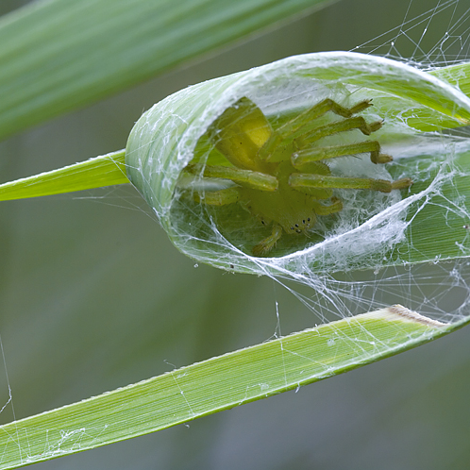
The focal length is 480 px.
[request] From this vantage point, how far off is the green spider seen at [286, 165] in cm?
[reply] 4.9cm
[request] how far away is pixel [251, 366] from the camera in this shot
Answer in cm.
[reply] 3.8cm
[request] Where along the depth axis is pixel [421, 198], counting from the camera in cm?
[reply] 4.3cm
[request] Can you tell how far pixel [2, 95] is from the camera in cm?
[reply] 4.4cm
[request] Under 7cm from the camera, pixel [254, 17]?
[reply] yes
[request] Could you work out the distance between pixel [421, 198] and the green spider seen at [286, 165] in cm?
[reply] 1.3cm
